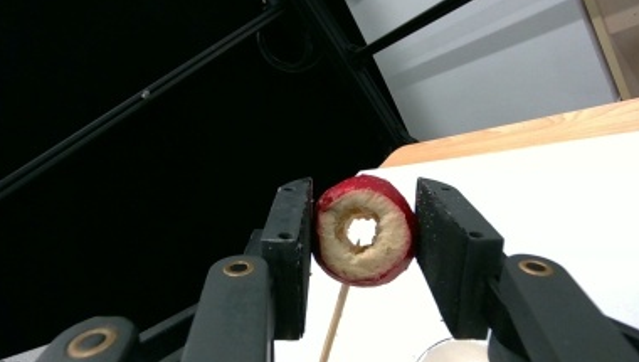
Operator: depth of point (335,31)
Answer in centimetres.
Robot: Around 137.0 centimetres
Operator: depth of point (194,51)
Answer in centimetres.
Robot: Around 121.2 centimetres
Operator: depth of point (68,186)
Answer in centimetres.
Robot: Around 103.7 centimetres
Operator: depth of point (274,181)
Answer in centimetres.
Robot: Around 135.4 centimetres
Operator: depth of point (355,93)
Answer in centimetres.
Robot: Around 145.3 centimetres
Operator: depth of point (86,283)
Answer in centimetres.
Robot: Around 106.1 centimetres
